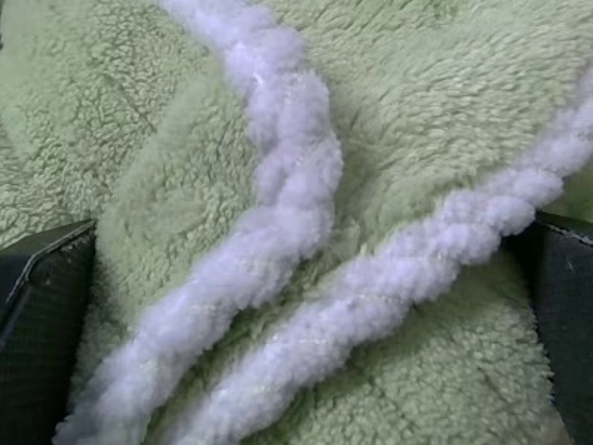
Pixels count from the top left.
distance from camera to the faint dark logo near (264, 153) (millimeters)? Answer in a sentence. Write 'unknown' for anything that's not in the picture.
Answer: unknown
